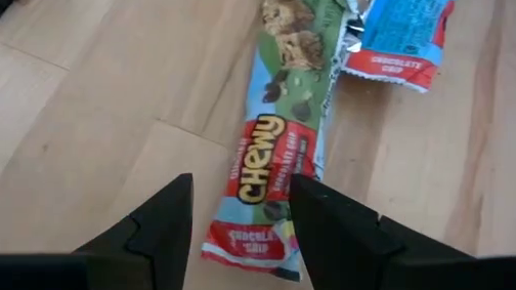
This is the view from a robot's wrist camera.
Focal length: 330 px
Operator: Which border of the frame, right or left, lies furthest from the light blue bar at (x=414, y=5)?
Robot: left
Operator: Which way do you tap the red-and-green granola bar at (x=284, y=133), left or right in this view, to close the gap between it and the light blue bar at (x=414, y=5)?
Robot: right
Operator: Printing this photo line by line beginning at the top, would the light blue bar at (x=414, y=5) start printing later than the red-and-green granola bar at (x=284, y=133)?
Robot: no
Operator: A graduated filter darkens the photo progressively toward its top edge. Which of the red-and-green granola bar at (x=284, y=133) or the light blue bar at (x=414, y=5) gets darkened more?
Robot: the light blue bar
